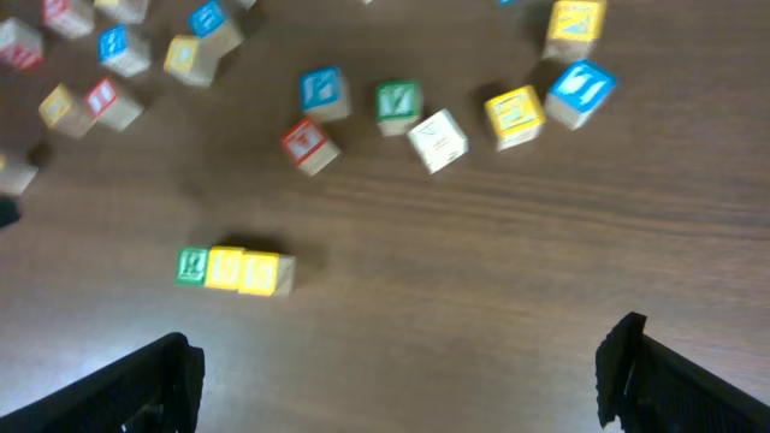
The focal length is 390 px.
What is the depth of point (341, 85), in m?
0.33
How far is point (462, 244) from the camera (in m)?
0.31
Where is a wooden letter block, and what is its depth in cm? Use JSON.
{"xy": [584, 85], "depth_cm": 27.6}
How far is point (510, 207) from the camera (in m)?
0.30
